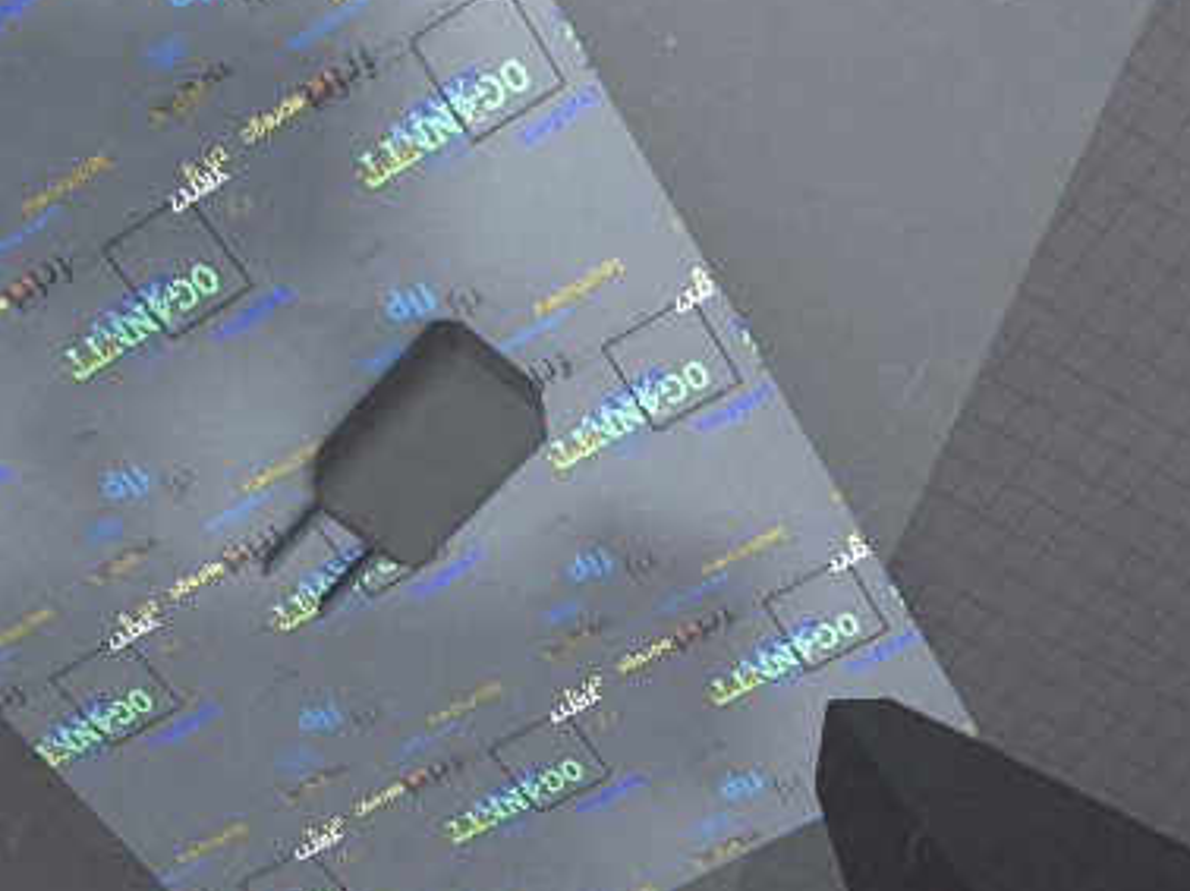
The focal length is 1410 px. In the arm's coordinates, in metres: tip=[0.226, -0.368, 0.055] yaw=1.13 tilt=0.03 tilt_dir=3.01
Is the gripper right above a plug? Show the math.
Plug: at (420, 454)
Going straight down, the gripper lands at: (328, 340)
Error right in the image ≈ 0.015 m
Error up in the image ≈ -0.012 m
Image right, in the arm's axes = (cos(yaw), sin(yaw)) = (cos(1.13), sin(1.13)) = (0.427, 0.904)
Image up, in the arm's axes = (-sin(yaw), cos(yaw)) = (-0.904, 0.427)
Move = error right × image right + error up × image up = 0.015 × (0.427, 0.904) + (-0.012) × (-0.904, 0.427) = (0.017, 0.008) m
New position = tip + move = (0.226, -0.368) + (0.017, 0.008) = (0.243, -0.360) m
Distance to move = √(0.017² + 0.008²) = 0.019 m
Lined up (within 0.02 m)? 0.019 < 0.02, so yes
